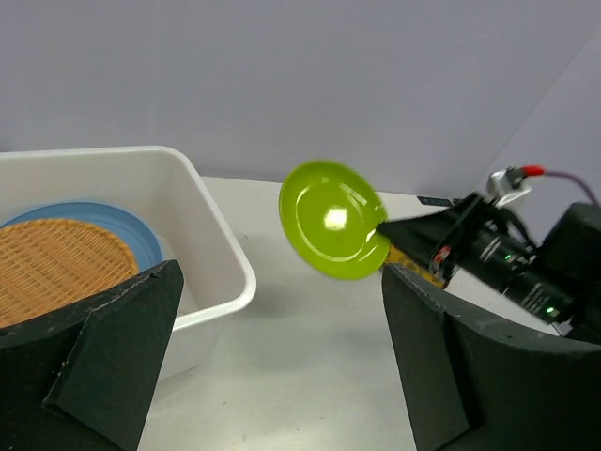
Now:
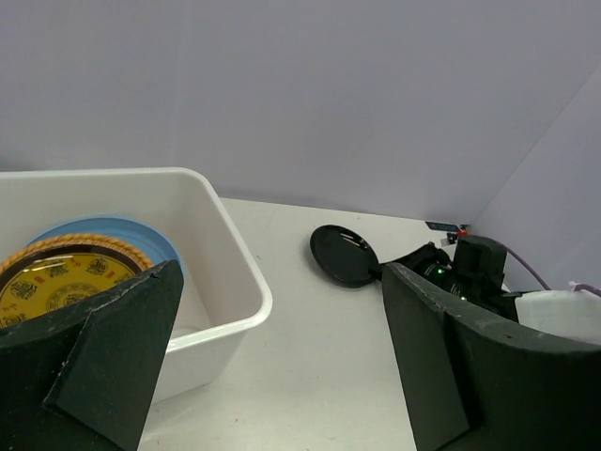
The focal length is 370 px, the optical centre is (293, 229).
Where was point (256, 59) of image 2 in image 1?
[236, 28]
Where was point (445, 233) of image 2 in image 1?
[436, 208]
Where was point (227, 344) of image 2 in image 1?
[210, 328]
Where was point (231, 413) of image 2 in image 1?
[219, 397]
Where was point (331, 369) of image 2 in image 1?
[321, 349]
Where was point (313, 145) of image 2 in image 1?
[299, 119]
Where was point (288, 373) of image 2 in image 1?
[277, 354]
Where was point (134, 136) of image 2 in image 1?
[110, 114]
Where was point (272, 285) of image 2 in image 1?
[260, 265]
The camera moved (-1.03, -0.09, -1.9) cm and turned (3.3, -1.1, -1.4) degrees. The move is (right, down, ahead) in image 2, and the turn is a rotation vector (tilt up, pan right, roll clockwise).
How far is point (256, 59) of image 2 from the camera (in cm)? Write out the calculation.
In image 1: (236, 28)
Lens distortion: small
Without the rotation = (236, 28) rotated by (-3.3, 1.1, 1.4) degrees = (249, 54)
Disparity in x = 249 - 256 = -7 px, too small to triangulate
Depth ≈ 60.7 cm
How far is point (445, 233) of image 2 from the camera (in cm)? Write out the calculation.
In image 1: (436, 208)
Lens distortion: small
Without the rotation = (436, 208) rotated by (-3.3, 1.1, 1.4) degrees = (444, 233)
Disparity in x = 444 - 445 = -1 px, too small to triangulate
Depth ≈ 94.6 cm
